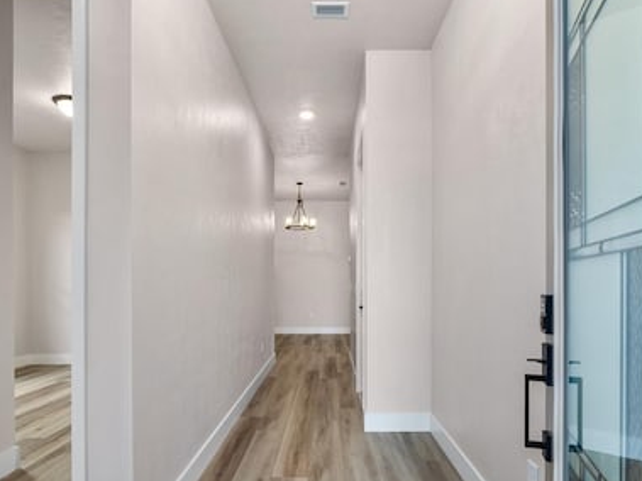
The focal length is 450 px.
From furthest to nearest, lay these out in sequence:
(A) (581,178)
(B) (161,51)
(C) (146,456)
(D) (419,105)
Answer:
(D) (419,105) → (B) (161,51) → (C) (146,456) → (A) (581,178)

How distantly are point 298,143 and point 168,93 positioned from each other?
393cm

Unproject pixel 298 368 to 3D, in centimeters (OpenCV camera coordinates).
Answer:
(-28, 172, 590)

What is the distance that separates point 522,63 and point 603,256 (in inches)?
46.5

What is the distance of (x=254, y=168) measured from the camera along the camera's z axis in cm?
487

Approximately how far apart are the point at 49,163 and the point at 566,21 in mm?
6946

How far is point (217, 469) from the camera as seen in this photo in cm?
262

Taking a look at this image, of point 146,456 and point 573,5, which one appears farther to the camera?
point 146,456

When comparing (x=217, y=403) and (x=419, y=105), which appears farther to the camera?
(x=419, y=105)

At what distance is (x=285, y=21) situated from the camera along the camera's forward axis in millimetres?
3269

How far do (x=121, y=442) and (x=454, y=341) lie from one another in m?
1.88

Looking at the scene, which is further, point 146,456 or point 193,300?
point 193,300

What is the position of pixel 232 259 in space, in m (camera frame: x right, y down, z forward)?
(-0.70, 0.17, 3.69)

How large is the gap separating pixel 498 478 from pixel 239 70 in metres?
3.58

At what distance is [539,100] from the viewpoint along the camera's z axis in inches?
67.2

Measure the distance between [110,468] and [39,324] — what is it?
5.55 metres

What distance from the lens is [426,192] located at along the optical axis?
3.49 meters

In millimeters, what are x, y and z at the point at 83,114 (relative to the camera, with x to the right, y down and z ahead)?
(-910, -475, 1846)

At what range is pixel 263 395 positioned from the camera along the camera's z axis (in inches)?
175

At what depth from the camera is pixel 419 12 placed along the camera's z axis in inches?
122

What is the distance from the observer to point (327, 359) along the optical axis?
6.52 meters

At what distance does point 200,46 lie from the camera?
2.91 meters

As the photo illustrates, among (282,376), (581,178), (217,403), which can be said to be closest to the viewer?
(581,178)
